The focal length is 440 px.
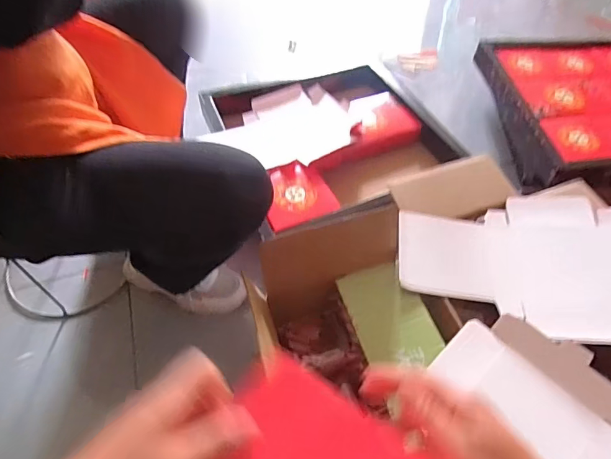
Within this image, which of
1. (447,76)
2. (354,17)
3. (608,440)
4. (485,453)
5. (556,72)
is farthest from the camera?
(354,17)

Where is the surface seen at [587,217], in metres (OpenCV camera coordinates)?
(0.449, -0.019, 0.701)

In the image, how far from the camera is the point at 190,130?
3.694 ft

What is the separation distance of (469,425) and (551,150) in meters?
0.73

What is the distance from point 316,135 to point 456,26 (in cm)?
80.6

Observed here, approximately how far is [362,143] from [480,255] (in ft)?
1.12

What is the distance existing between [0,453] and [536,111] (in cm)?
118.1

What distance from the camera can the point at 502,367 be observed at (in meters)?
0.58

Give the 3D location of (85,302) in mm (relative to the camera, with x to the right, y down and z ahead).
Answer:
(-433, 144, 878)

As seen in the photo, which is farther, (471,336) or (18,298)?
(18,298)

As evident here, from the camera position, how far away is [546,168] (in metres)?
0.87

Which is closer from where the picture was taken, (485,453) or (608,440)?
(485,453)

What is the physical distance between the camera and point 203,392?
285 mm

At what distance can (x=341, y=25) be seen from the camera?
141.6 centimetres

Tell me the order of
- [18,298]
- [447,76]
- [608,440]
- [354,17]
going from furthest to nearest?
1. [354,17]
2. [447,76]
3. [18,298]
4. [608,440]

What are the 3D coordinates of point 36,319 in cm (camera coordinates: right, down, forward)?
(-51.0, 17.0, 84.9)

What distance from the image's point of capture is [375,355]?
594 millimetres

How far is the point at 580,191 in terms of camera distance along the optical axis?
2.393ft

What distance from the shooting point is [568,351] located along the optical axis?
56.2 centimetres

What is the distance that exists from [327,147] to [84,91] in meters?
0.44

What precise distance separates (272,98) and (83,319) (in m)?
0.59

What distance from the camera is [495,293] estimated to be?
65.9cm

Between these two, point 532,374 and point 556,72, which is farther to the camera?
point 556,72
